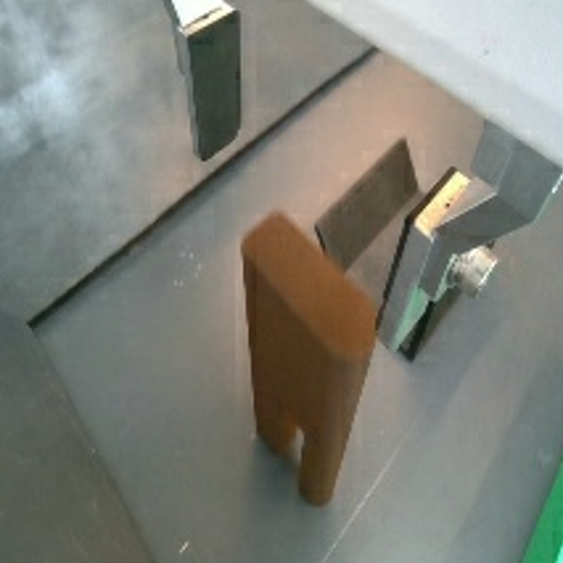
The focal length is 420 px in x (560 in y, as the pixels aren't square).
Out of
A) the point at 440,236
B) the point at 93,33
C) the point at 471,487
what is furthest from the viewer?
the point at 93,33

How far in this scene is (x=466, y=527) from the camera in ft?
0.873

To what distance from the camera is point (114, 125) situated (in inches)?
14.05

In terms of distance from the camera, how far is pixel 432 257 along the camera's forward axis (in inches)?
4.28

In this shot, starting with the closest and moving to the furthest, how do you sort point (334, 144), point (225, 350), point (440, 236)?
point (440, 236) < point (225, 350) < point (334, 144)

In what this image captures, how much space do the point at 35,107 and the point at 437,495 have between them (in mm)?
373

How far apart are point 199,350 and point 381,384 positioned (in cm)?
14.2

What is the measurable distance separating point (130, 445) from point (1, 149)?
200 mm

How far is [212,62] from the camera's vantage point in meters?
0.139

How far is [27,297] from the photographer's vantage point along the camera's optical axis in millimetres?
322

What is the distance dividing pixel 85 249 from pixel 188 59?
251mm

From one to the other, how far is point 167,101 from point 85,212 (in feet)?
0.350

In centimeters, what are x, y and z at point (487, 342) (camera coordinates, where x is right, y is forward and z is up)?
(16.4, 33.1, -3.6)

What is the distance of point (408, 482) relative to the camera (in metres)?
0.279

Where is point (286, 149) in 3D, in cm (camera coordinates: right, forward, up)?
(0.5, 43.5, 10.3)

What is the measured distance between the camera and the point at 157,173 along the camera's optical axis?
0.375 meters

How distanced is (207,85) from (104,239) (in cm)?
24.4

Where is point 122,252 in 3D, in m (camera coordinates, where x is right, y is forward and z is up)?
(-0.142, 0.368, 0.019)

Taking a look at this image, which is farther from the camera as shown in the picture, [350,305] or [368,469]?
[368,469]

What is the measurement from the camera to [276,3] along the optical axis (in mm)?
435

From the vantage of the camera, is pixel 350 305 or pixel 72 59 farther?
pixel 72 59

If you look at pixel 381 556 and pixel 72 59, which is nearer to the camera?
pixel 381 556

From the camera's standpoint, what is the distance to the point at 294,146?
437mm
